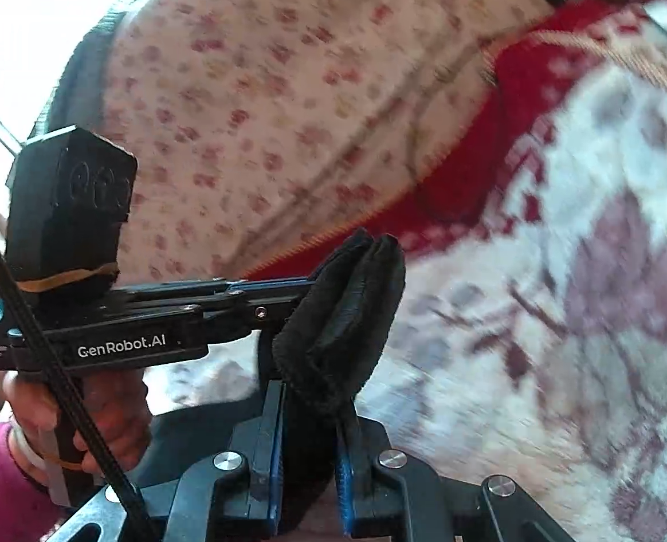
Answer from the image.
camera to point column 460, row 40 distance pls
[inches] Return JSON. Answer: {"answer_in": 13.3}
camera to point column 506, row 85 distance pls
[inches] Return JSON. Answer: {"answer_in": 11.1}
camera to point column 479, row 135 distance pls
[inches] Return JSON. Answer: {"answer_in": 12.8}
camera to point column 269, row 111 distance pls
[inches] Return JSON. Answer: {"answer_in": 18.5}
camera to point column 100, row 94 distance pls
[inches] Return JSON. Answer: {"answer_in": 20.1}
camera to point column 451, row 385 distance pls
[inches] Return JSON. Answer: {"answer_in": 8.0}
